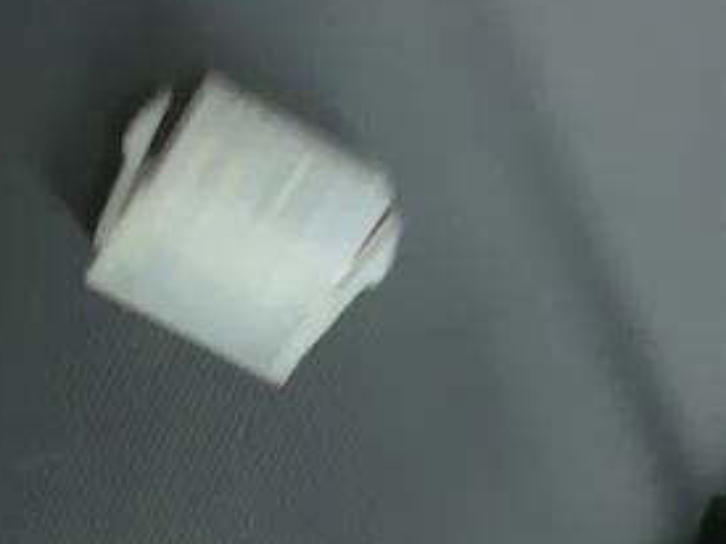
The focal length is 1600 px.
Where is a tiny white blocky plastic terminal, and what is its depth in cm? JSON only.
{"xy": [241, 223], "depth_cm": 16.4}
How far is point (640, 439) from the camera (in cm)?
18.8
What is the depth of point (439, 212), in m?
0.180
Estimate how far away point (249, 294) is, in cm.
16.7
